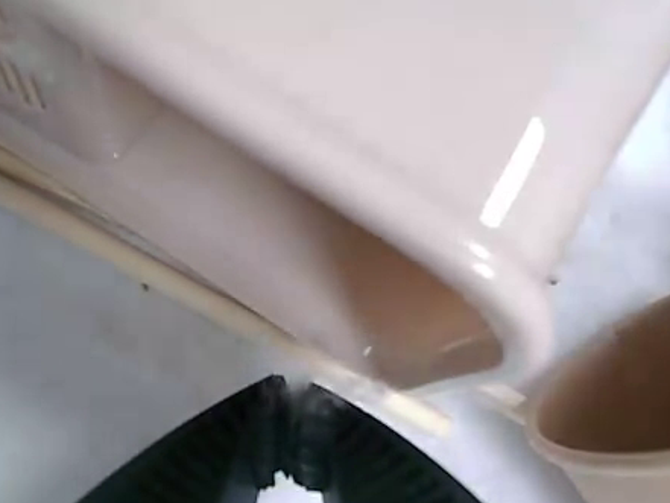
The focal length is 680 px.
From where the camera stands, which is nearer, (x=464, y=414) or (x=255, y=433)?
(x=255, y=433)

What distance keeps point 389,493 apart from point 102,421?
7.8cm

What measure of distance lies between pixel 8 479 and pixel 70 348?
3.0 centimetres

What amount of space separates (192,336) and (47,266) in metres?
0.036

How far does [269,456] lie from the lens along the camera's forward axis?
0.122m

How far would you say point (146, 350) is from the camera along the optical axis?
0.155 metres

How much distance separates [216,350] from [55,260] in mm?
42

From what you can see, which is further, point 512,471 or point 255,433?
point 512,471

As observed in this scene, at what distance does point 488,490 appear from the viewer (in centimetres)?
18.2

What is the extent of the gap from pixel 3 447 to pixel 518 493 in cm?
12.9

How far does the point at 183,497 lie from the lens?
0.317 ft

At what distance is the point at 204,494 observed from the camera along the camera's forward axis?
0.097 meters

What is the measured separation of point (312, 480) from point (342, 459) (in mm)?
15

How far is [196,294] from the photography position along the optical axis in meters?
0.158

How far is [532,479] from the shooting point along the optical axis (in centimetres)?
18.4

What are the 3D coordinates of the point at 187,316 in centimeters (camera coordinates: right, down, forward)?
(-3.4, 1.5, 15.8)

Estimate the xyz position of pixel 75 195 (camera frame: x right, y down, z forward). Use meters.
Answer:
(-0.060, -0.013, 0.158)

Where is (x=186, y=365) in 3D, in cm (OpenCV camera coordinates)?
(-3.4, 2.6, 15.6)

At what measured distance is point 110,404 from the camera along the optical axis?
152 mm

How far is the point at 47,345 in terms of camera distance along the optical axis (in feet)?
0.497
